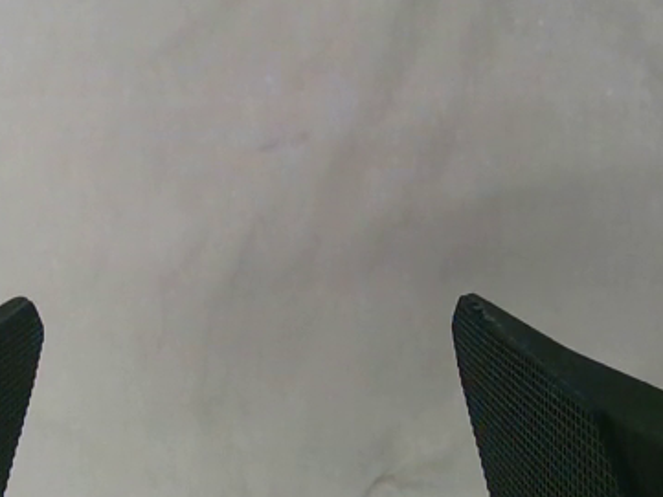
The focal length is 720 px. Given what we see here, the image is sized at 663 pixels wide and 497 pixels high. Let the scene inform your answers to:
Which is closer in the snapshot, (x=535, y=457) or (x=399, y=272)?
(x=535, y=457)

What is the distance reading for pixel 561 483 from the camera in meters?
0.10

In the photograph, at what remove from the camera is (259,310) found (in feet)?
0.89

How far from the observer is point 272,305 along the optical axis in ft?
0.89

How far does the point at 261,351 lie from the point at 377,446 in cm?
5.5

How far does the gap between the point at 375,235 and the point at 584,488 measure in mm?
168

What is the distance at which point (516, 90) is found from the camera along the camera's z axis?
23.6cm

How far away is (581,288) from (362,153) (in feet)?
0.28

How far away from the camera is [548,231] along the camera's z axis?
241mm

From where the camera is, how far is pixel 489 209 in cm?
24.5

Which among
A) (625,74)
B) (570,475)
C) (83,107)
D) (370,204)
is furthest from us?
(83,107)

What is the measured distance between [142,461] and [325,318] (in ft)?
0.34

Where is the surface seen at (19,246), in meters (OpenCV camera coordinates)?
(-0.133, -0.001, 0.296)

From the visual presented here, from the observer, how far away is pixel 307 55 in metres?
0.25

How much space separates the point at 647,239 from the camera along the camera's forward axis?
0.768 ft

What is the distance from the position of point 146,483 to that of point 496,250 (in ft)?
0.57

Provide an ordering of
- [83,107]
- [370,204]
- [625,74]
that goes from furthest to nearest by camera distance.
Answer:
[83,107] > [370,204] > [625,74]

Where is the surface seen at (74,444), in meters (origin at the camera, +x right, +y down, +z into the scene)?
(-0.111, 0.085, 0.306)

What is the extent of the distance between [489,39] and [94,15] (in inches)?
5.87

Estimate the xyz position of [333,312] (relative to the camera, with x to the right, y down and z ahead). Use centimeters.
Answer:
(0.0, 2.3, 26.5)

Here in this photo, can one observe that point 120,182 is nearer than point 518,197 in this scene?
No

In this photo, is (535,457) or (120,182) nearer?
(535,457)

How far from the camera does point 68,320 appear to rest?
296 mm
